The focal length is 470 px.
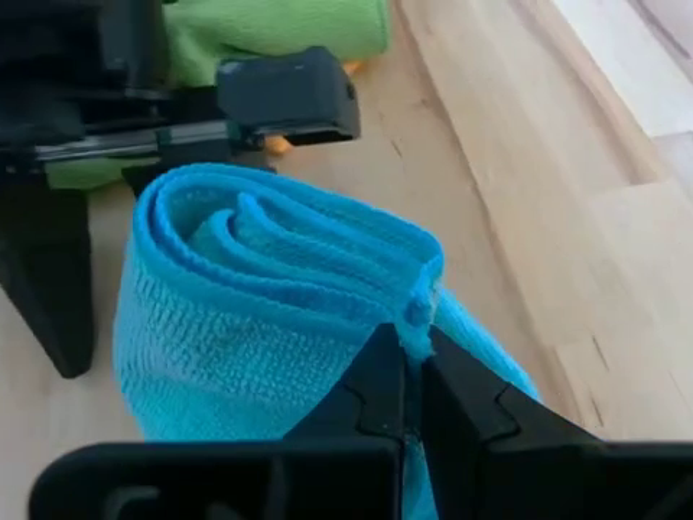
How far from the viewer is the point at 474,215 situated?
0.205 metres

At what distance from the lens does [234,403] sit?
0.376ft

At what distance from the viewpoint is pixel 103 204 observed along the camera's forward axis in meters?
0.221

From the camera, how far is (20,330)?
0.629ft

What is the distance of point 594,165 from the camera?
21.5cm

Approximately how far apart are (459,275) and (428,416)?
109 millimetres

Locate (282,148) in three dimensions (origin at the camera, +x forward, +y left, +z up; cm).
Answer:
(22.6, 3.0, 5.3)

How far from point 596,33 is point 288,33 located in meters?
0.181

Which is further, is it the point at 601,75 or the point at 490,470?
the point at 601,75

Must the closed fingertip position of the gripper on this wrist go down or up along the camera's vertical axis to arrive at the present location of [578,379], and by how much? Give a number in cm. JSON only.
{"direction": "down", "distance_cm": 2.5}

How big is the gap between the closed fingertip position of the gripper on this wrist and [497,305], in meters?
0.086

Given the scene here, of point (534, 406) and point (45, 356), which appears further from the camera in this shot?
point (45, 356)

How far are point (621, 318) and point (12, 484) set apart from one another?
0.744 ft

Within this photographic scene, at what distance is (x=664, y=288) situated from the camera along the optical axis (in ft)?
0.595

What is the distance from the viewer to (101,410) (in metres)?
0.173

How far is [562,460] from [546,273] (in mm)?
160

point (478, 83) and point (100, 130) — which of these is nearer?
point (100, 130)

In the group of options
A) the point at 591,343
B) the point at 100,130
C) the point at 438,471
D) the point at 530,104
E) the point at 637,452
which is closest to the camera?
the point at 637,452

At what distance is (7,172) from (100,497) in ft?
0.560

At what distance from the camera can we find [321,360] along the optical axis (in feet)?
0.366

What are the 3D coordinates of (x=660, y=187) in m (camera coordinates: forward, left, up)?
(0.206, -0.145, 0.034)

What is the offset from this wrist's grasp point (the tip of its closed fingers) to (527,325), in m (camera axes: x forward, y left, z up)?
(0.069, -0.053, -0.006)

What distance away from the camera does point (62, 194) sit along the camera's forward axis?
0.189 meters

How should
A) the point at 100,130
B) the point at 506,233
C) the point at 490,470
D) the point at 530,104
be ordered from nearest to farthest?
1. the point at 490,470
2. the point at 100,130
3. the point at 506,233
4. the point at 530,104

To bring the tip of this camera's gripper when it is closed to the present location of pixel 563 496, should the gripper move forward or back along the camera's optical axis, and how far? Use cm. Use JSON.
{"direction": "back", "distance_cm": 6.6}

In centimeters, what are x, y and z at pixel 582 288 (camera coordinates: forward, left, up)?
(18.4, -9.6, -1.1)

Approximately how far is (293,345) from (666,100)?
0.239 meters
